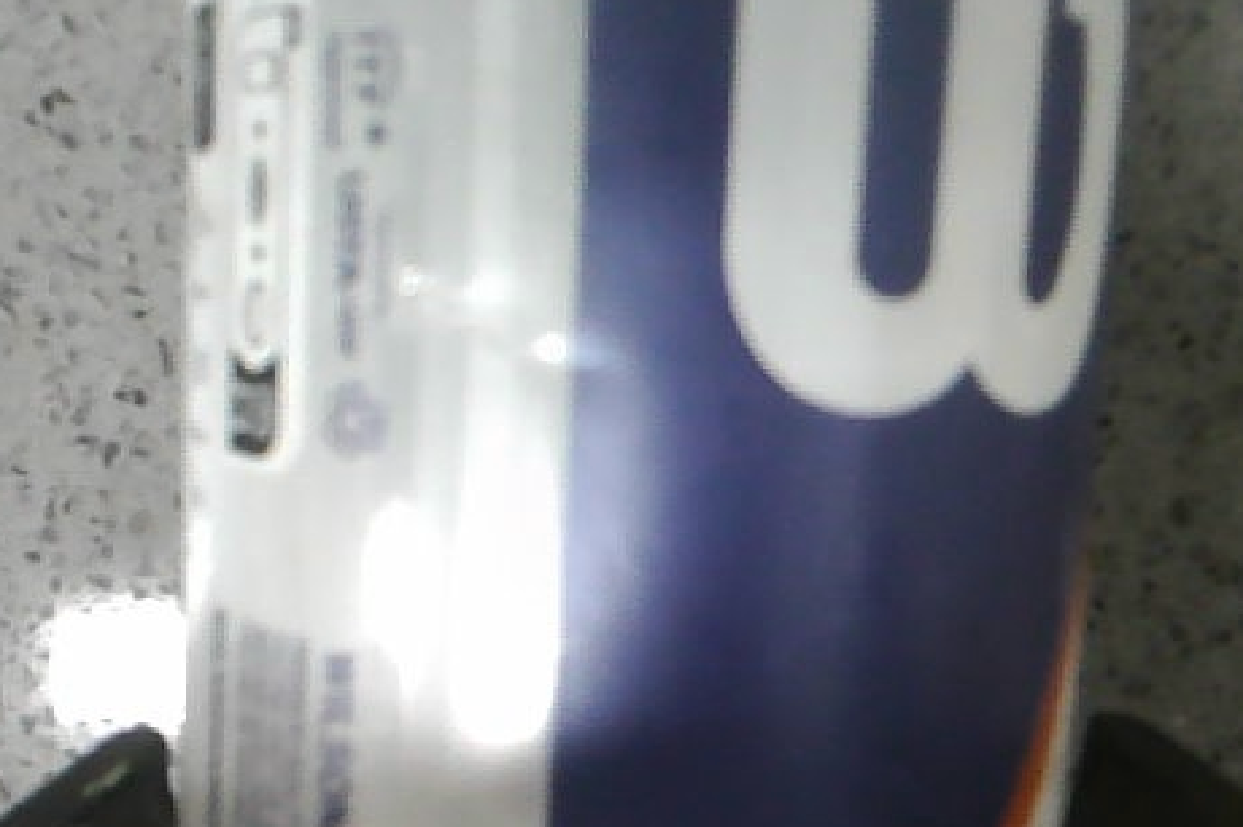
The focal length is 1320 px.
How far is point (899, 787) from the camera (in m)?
0.086
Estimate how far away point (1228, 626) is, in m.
0.150
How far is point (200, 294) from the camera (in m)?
0.096
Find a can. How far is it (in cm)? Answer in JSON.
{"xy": [653, 187], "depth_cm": 7.8}
